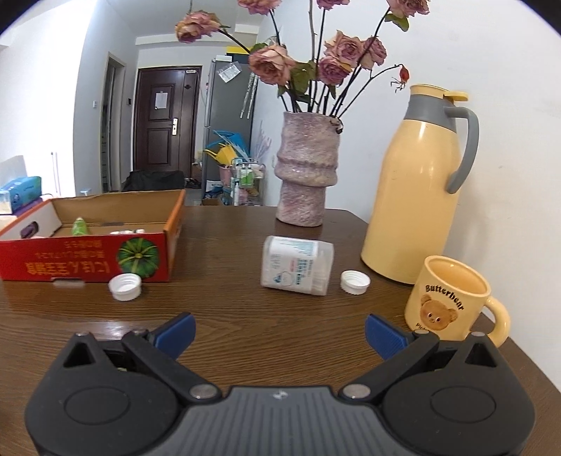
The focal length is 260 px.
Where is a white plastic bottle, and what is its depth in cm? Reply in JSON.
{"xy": [297, 264], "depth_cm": 31.0}
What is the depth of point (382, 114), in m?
0.656
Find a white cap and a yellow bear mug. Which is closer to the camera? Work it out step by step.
White cap: at (355, 281), depth ~ 34.5 cm
Yellow bear mug: at (447, 298), depth ~ 23.6 cm
Compare the depths: 23.6 < 34.5
Closer to the camera: yellow bear mug
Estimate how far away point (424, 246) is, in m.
0.351
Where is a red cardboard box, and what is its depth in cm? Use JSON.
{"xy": [83, 261], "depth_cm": 26.9}
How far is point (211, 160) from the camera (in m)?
2.827
